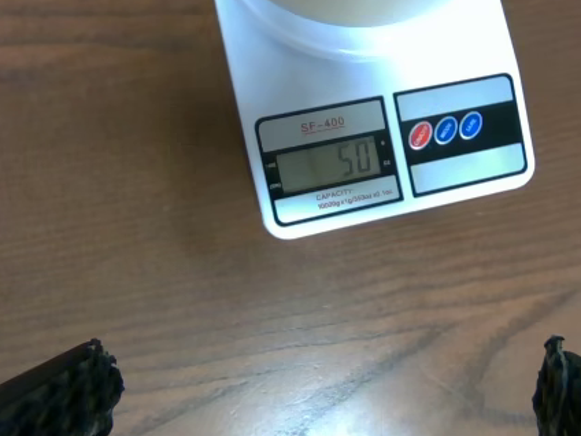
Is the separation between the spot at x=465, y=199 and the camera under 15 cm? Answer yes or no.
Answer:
No
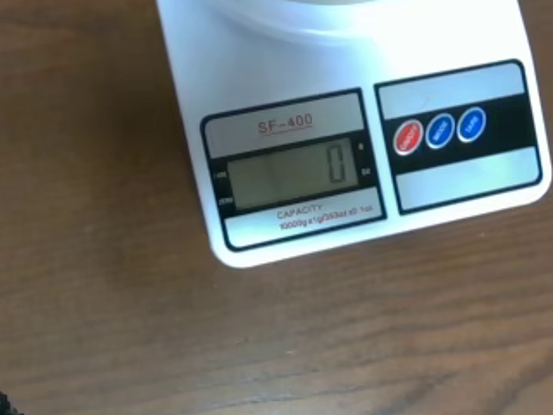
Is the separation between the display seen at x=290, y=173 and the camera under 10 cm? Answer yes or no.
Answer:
No
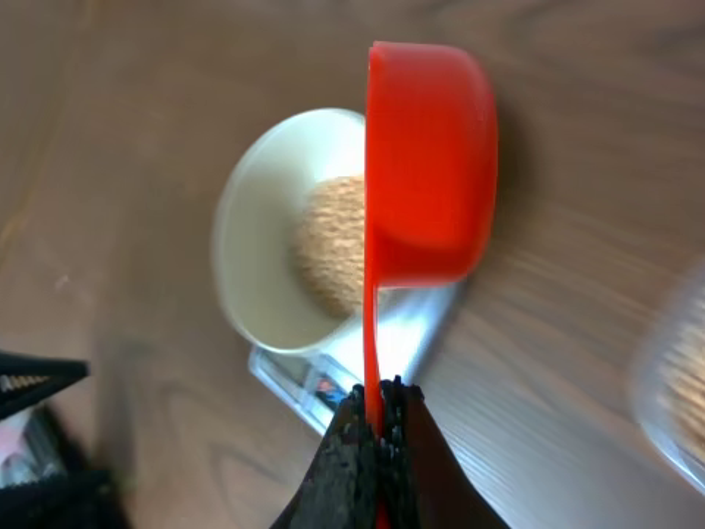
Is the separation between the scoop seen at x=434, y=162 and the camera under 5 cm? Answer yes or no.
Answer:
No
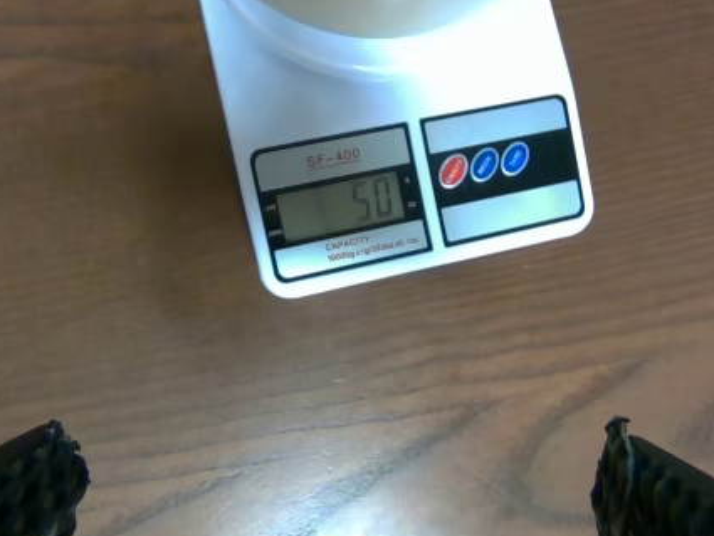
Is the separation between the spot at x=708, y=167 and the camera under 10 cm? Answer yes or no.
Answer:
No
